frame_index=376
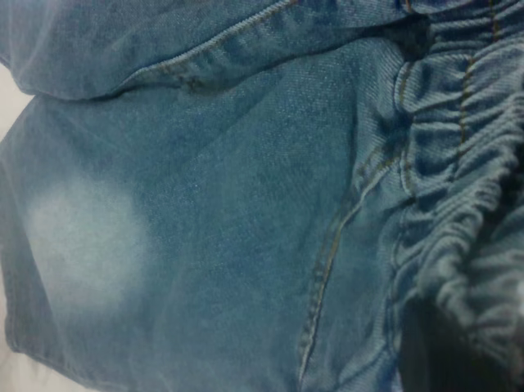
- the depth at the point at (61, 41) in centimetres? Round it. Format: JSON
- {"estimate_cm": 34}
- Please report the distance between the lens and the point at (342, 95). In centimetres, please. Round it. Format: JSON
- {"estimate_cm": 23}
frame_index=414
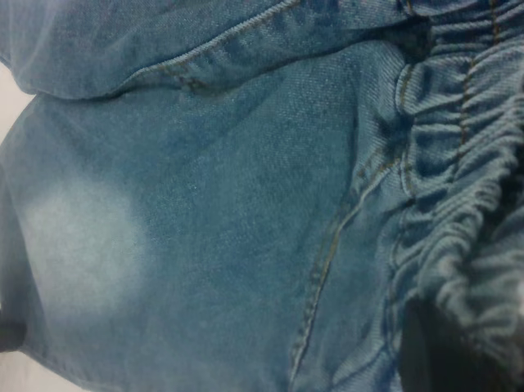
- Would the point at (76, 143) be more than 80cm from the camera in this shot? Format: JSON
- {"estimate": false}
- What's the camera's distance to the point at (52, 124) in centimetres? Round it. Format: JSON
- {"estimate_cm": 38}
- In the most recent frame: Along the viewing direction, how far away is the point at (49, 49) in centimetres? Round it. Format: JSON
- {"estimate_cm": 35}
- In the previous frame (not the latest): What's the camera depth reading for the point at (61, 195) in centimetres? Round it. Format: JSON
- {"estimate_cm": 39}
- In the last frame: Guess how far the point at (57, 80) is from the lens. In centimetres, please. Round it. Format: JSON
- {"estimate_cm": 36}
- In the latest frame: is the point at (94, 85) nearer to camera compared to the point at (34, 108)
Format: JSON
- {"estimate": true}
